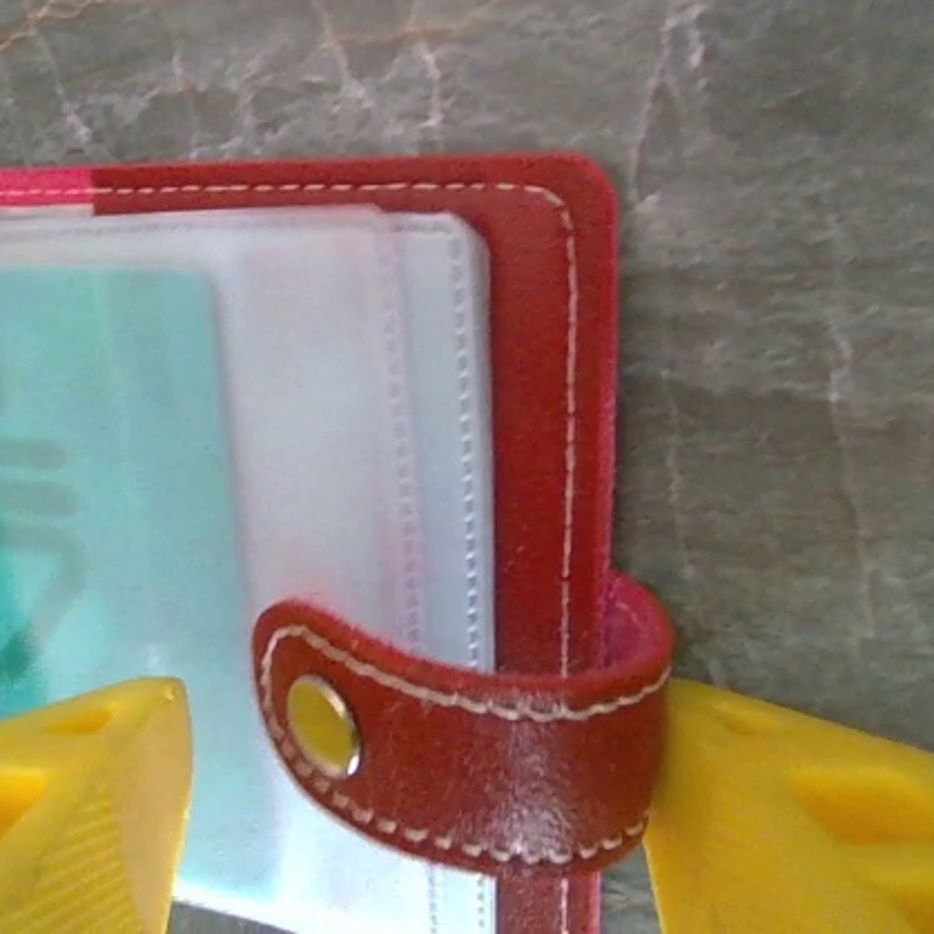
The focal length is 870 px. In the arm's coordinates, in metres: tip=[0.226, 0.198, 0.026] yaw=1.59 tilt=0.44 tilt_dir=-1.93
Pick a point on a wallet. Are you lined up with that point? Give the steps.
Wallet: pixel (507, 772)
Spot straight below the gripper: (413, 719)
Offset right in the picture ≈ 0.014 m
Offset up in the picture ≈ 0.010 m (measured in the arm's xy plane; from this camera angle, the point appears below the landing spot)
Picture right, in the arm's axes = (cos(yaw), sin(yaw)) = (cos(1.59), sin(1.59)) = (-0.019, 1.000)
Picture up, in the arm's axes = (-sin(yaw), cos(yaw)) = (-1.000, -0.019)
Move = offset right × picture right + offset up × picture up = 0.014 × (-0.019, 1.000) + 0.010 × (-1.000, -0.019) = (-0.010, 0.014) m
Goal = tip + move = (0.226, 0.198) + (-0.010, 0.014) = (0.216, 0.212) m
Distance to move = √((-0.010)² + 0.014²) = 0.017 m
Lined up (within 0.02 m)? 0.017 < 0.02, so yes
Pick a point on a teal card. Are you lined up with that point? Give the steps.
Teal card: pixel (32, 415)
Spot straight below the gripper: (413, 719)
Offset right in the picture ≈ -0.051 m
Offset up in the picture ≈ 0.028 m
Picture right, in the arm's axes = (cos(yaw), sin(yaw)) = (cos(1.59), sin(1.59)) = (-0.019, 1.000)
Picture up, in the arm's axes = (-sin(yaw), cos(yaw)) = (-1.000, -0.019)
Move = offset right × picture right + offset up × picture up = -0.051 × (-0.019, 1.000) + 0.028 × (-1.000, -0.019) = (-0.027, -0.052) m
Goal = tip + move = (0.226, 0.198) + (-0.027, -0.052) = (0.199, 0.146) m
Distance to move = √((-0.027)² + (-0.052)²) = 0.059 m
Lined up (within 0.02 m)? 0.059 ≥ 0.02, so no
